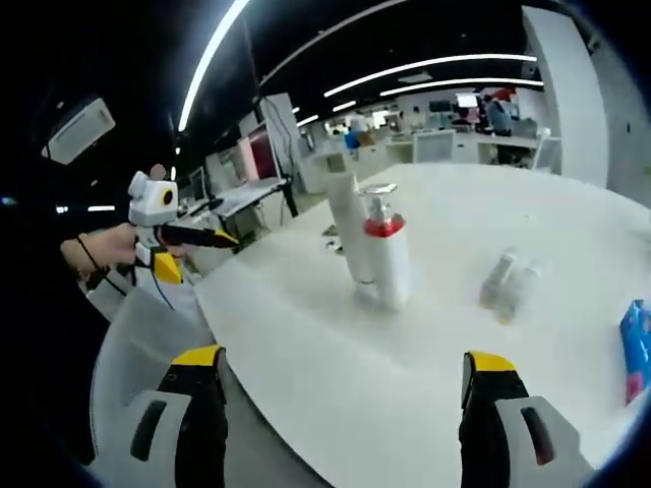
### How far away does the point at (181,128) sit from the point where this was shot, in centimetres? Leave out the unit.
292.0

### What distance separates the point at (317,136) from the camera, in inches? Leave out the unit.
205.9

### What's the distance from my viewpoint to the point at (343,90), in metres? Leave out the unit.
4.668

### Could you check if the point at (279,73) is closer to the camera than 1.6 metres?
nope

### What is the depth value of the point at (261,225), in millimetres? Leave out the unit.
2111

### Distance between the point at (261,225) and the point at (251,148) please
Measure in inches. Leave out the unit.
55.2

